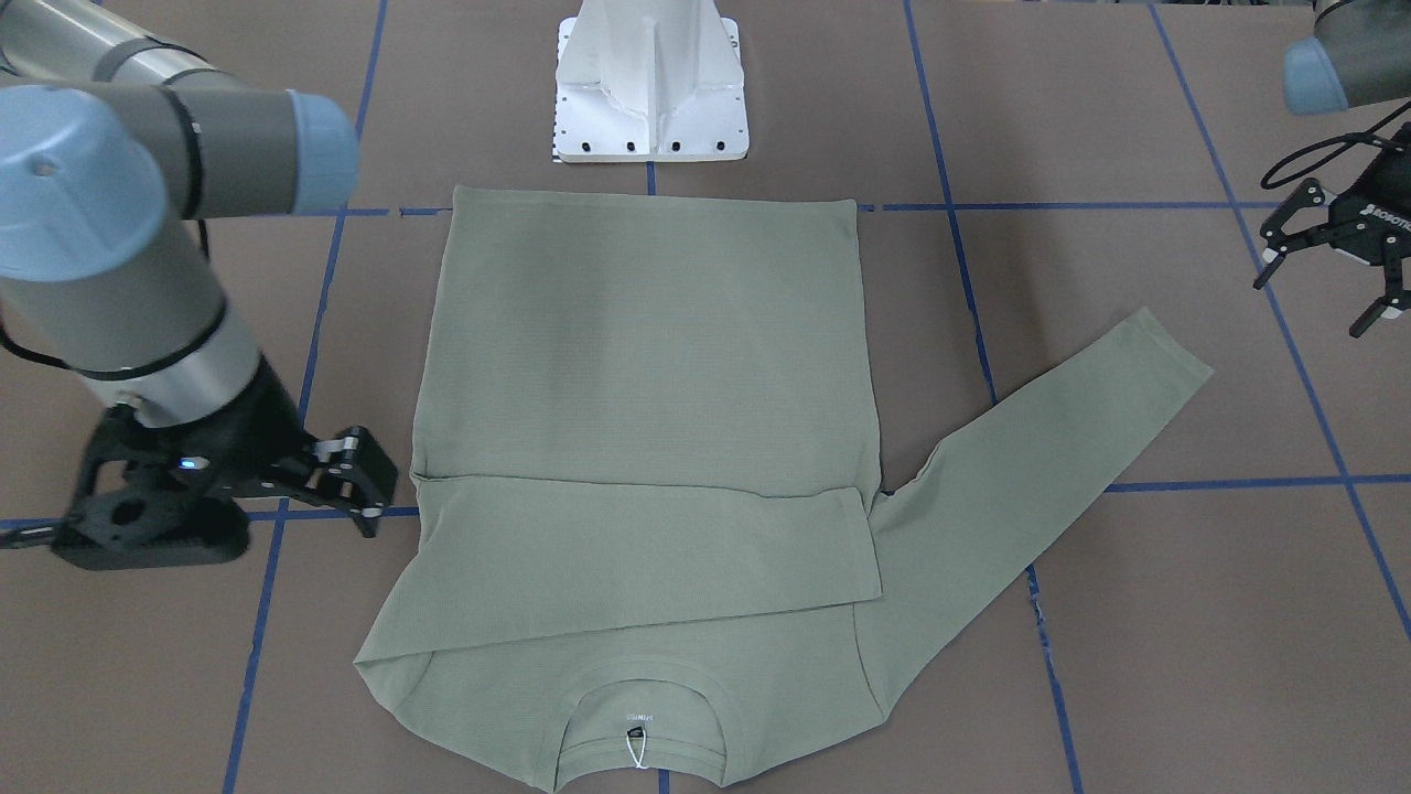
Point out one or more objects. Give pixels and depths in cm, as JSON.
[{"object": "green long-sleeve shirt", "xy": [661, 547], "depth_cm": 80.8}]
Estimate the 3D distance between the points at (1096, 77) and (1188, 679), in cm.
84.9
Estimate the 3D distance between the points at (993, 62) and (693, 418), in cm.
73.8
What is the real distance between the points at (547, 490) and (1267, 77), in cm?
122.1
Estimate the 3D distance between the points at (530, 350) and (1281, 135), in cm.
111.8
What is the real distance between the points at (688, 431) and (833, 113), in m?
0.533
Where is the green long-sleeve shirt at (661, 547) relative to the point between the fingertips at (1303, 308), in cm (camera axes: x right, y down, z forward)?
-62.3, 24.5, 7.5
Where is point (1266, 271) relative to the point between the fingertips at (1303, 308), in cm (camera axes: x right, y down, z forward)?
-3.8, -3.5, -0.2
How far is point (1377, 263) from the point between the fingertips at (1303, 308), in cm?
6.8
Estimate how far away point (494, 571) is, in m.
0.789
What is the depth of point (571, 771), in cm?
71.8
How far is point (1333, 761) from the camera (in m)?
0.754
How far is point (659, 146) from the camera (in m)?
1.016
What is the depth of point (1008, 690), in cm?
76.1
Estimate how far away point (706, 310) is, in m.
0.937
